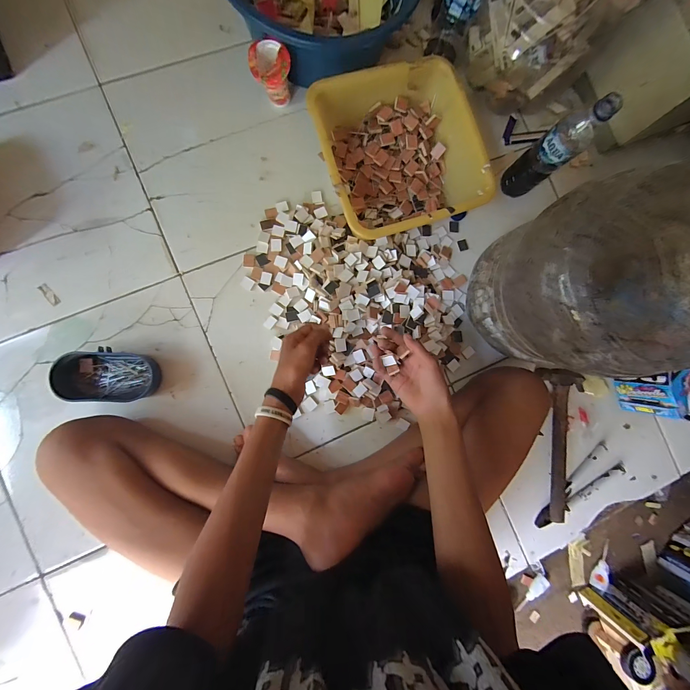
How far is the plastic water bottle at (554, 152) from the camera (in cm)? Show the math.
Edges: (502, 193), (620, 95)
Actual size across the line of sight ≈ 27.3 cm
Apparent size = √((620 - 502)² + (193 - 95)²) = 153 px
Focal length ≈ 300 px
Depth = focal length × actual size / apparent size = 300 × 27.3 / 153 = 53.5 cm
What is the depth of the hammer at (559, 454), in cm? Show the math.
Edges: (549, 369), (562, 523)
Actual size across the line of sight ≈ 31.3 cm
Apparent size = √((562 - 549)² + (523 - 369)²) = 155 px
Depth = focal length × actual size / apparent size = 300 × 31.3 / 155 = 60.6 cm
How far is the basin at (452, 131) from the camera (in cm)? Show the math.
Edges: (380, 65), (430, 224)
Actual size across the line of sight ≈ 30.4 cm
Apparent size = √((430 - 380)² + (224 - 65)²) = 167 px
Depth = focal length × actual size / apparent size = 300 × 30.4 / 167 = 54.6 cm
